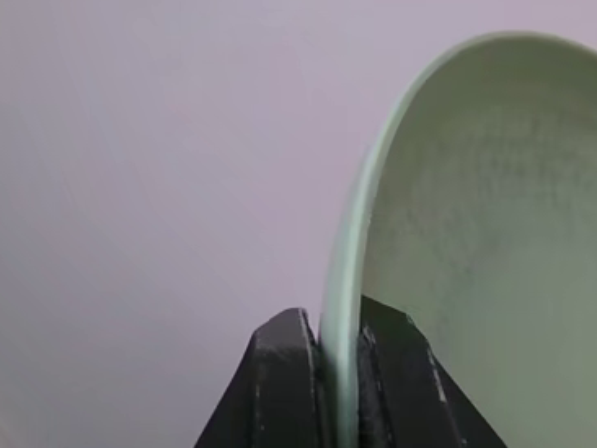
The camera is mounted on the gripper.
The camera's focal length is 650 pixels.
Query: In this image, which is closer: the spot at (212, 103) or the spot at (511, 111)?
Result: spot at (511, 111)
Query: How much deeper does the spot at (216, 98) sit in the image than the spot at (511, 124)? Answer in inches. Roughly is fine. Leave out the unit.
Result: 25
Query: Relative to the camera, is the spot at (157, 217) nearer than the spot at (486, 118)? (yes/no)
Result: no
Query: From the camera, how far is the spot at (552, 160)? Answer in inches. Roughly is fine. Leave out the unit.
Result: 7
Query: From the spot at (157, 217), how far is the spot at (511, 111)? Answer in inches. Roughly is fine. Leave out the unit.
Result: 31
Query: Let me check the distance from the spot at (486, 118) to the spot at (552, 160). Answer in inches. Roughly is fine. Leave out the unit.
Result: 1
